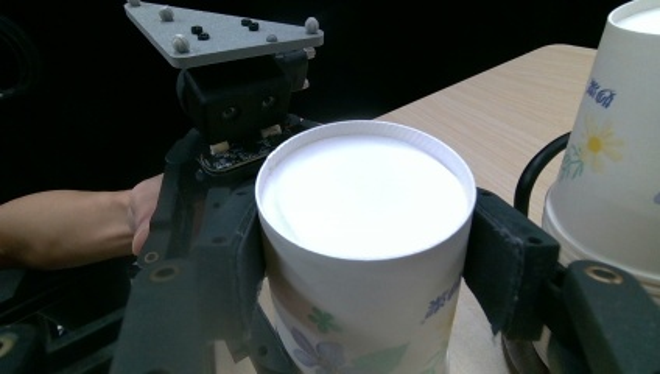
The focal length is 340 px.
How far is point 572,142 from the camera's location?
5.16 inches

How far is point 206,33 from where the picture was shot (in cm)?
14.5

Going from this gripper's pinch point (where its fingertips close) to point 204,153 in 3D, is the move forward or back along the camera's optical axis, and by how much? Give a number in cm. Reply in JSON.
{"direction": "forward", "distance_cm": 4.9}

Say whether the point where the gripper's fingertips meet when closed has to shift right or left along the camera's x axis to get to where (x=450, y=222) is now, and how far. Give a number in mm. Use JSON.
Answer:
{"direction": "right", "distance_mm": 19}

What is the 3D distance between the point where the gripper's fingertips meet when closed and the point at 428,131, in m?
0.36

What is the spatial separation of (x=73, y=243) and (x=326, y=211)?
1.073 ft

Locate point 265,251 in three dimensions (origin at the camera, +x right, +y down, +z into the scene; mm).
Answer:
(-16, 16, 84)

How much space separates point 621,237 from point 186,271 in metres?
0.14

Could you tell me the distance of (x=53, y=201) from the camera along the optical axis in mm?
311

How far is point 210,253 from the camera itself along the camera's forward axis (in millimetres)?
69

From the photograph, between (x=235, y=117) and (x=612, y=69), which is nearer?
(x=612, y=69)

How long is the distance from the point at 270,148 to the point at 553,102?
0.40 m

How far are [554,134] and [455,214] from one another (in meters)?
0.36

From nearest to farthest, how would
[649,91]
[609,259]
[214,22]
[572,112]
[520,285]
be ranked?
1. [520,285]
2. [649,91]
3. [609,259]
4. [214,22]
5. [572,112]

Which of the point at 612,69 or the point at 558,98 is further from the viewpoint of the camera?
the point at 558,98

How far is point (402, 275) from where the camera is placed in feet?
0.23

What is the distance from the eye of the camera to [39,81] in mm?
915

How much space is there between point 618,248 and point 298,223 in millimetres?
120

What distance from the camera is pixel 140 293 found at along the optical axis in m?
0.06

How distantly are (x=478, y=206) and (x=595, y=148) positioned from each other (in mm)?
64

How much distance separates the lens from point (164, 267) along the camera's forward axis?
6.6cm

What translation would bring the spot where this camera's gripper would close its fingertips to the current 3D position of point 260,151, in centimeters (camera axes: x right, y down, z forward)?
(-4.2, -2.3, 5.3)

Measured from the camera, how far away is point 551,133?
368 mm

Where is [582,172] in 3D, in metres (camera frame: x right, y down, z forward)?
(0.094, -0.005, 0.124)

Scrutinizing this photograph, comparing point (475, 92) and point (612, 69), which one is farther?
point (475, 92)

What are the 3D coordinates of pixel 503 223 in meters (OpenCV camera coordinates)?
(0.041, 0.009, 0.079)

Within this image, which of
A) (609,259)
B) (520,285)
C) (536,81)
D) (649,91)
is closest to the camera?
(520,285)
